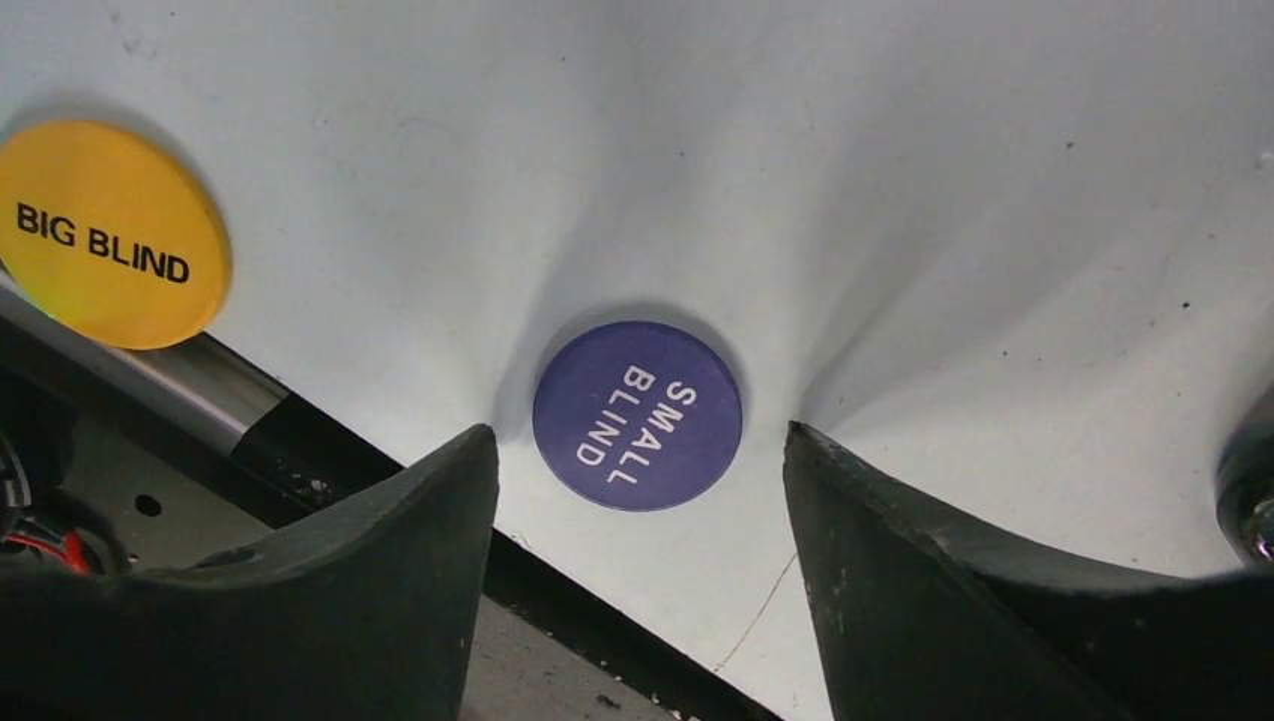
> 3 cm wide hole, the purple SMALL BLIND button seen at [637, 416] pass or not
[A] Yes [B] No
B
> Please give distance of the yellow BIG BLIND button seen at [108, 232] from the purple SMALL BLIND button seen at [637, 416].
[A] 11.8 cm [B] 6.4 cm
A
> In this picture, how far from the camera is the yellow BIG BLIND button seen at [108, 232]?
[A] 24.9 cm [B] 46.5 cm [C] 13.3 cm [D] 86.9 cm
C
